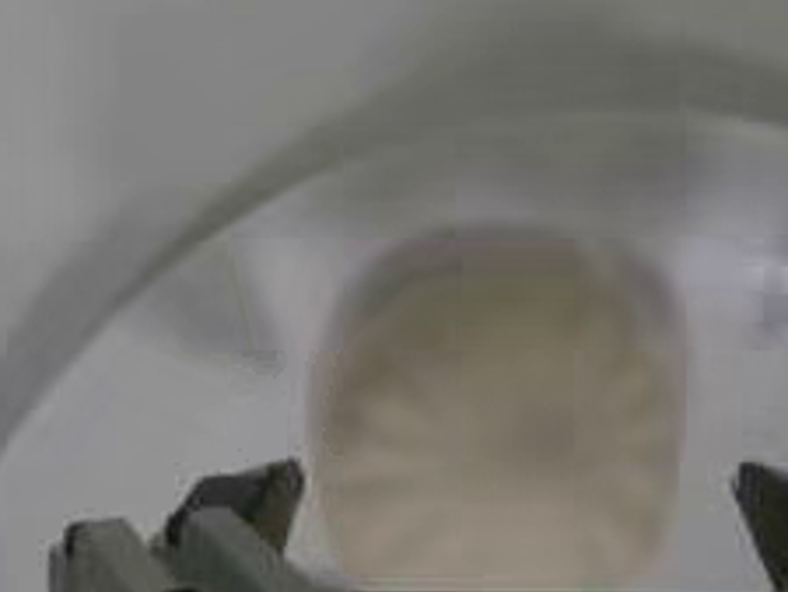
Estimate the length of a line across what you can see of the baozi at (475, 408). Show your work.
Actual span: about 8.6 cm
Edges: (309, 408), (681, 408)
Span in the image = 681 - 309 = 372 px
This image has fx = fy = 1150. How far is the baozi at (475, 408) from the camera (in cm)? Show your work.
Distance = focal length * actual span / span in the image = 1150 * 8.6 / 372 = 26.6 cm
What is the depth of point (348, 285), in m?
0.258
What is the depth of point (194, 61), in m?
0.273
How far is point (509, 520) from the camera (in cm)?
26.2
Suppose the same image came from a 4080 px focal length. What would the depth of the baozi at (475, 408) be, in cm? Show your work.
Distance = focal length * actual span / span in the image = 4080 * 8.6 / 372 = 94.3 cm
